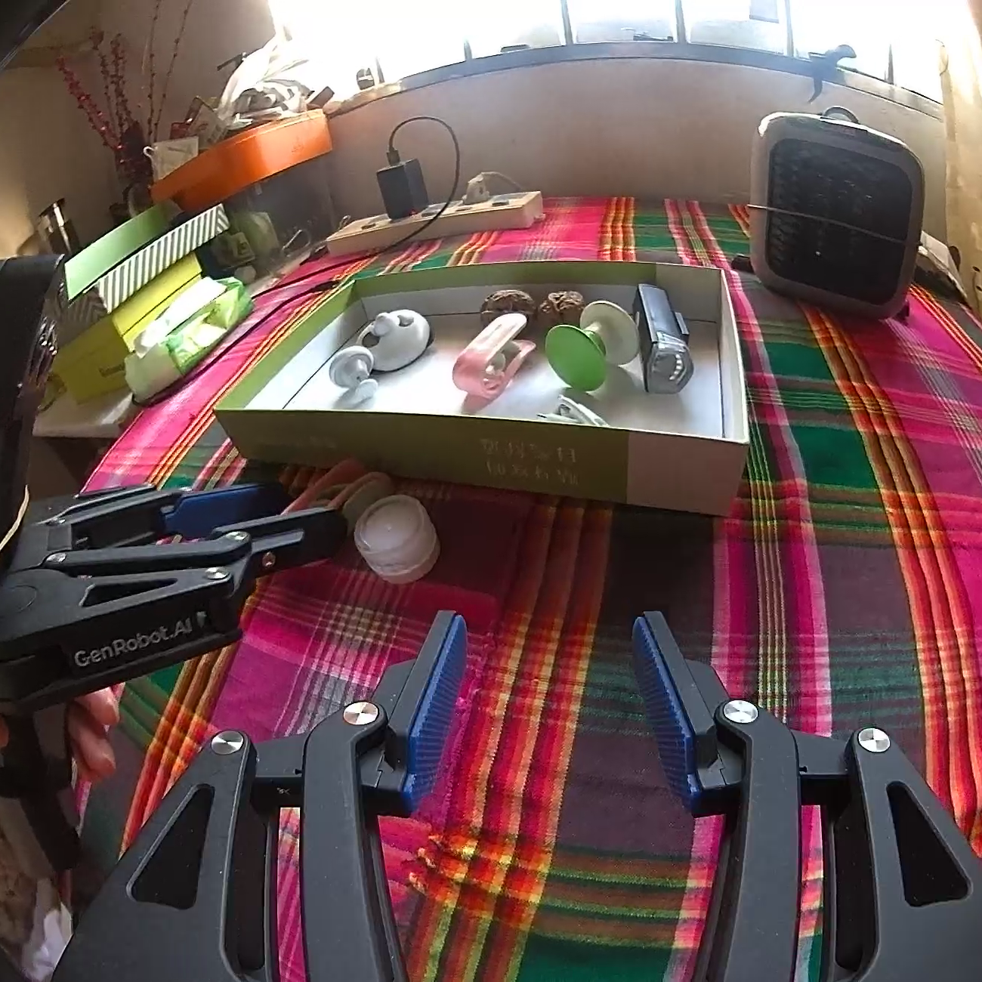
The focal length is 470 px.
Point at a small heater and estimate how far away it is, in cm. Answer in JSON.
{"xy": [840, 193], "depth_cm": 18.8}
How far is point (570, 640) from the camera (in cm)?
13.7
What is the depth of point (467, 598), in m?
0.151
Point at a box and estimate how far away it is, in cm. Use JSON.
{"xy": [668, 452], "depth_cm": 14.0}
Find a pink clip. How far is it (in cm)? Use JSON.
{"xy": [492, 359], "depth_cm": 20.4}
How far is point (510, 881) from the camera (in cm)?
9.2
